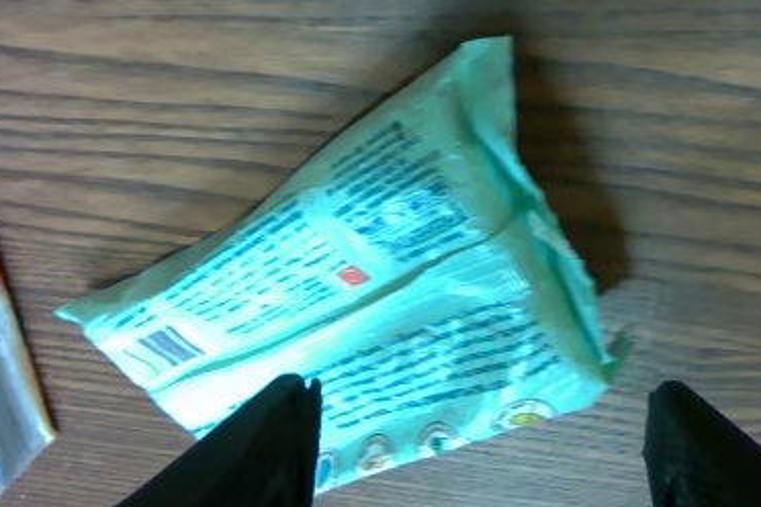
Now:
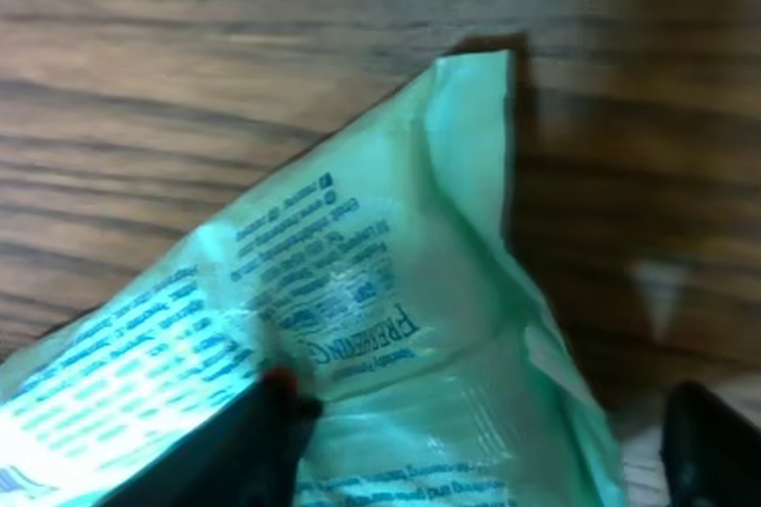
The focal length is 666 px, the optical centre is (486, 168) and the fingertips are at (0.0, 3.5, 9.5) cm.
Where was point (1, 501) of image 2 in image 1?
[149, 364]
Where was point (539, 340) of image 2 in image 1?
[539, 220]
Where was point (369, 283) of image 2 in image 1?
[423, 196]
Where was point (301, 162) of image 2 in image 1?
[375, 113]
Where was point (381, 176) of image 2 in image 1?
[434, 121]
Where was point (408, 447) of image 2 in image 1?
[460, 298]
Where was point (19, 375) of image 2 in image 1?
[167, 274]
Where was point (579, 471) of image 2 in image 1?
[567, 302]
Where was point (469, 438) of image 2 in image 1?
[501, 285]
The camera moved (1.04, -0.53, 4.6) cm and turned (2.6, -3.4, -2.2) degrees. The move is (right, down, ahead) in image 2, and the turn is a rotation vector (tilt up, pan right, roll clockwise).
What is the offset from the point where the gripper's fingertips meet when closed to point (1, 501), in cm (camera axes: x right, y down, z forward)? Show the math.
Match in image 1: (149, 364)
Lens distortion: small
Without the rotation = (149, 364) rotated by (-2.6, 3.4, 2.2) degrees = (185, 379)
Parallax in x = 185 - 1 = 184 px
Pixels from centre = 185 - 486 = -301 px
Depth = (focal length * move right - pixels from centre * move ahead) / parallax = (666 * 1.04 - (-301) * 4.6) / 184 = (692.64 - (-1384.6)) / 184 = 2077.24 / 184 = 11.3 cm
Right of the camera: about -8.4 cm
Down from the camera: about 5.8 cm
Offset = (right, down, depth) - fingertips = (-8.4, 5.8, 11.3) - (0.0, 3.5, 9.5) = (-8.4, 2.3, 1.8) cm
Between the fingers? no
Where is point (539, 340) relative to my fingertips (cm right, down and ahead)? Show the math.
Match in image 1: (539, 220)
Lens distortion: small
Without the rotation = (539, 220) rotated by (-2.6, 3.4, 2.2) degrees = (577, 254)
Parallax in y = 254 - 340 = -86 px
Pixels from centre = 254 - 168 = 86 px
Depth = (focal length * move down - pixels from centre * move ahead) / parallax = (666 * (-0.53) - 86 * 4.6) / (-86) = (-352.98 - 395.6) / (-86) = -748.58 / (-86) = 8.7 cm
Right of the camera = (x - centre x) * depth / focal length = (539 - 486) * 8.7 / 666 = 0.7 cm
Down from the camera = (y - centre y) * depth / focal length = (340 - 168) * 8.7 / 666 = 2.2 cm
Offset = (right, down, depth) - fingertips = (0.7, 2.2, 8.7) - (0.0, 3.5, 9.5) = (0.7, -1.3, -0.8) cm
Between the fingers? maybe
